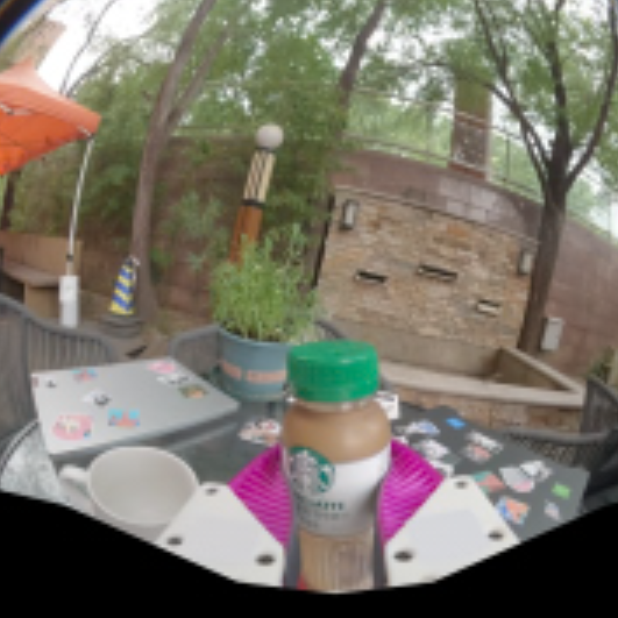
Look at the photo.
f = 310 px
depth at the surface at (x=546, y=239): 284 centimetres.
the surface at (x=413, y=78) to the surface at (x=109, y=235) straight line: 461 centimetres.
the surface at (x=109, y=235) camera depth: 349 centimetres.
